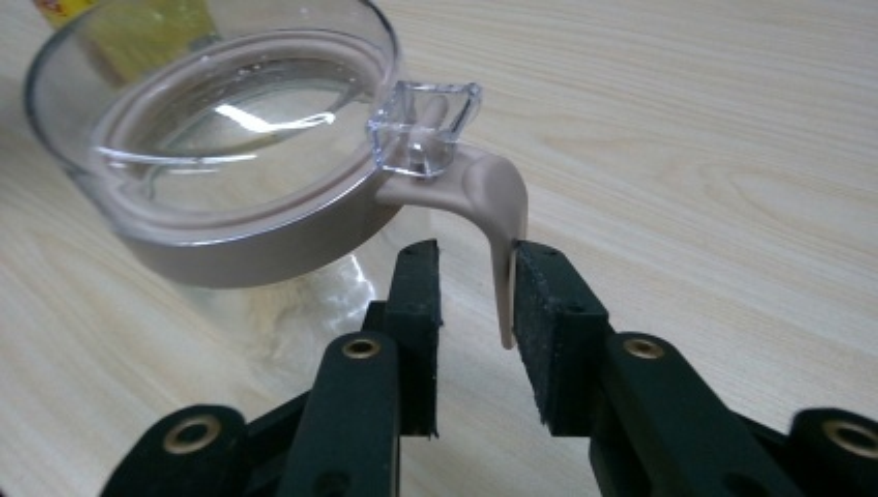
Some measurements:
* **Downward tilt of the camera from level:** 53°
